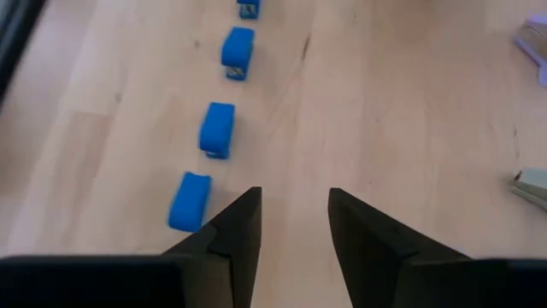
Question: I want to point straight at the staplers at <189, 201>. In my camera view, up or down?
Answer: Down

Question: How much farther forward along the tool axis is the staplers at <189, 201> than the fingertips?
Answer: Approximately 5.8 centimetres

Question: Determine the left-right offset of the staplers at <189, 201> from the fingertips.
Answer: Left 6.2 centimetres

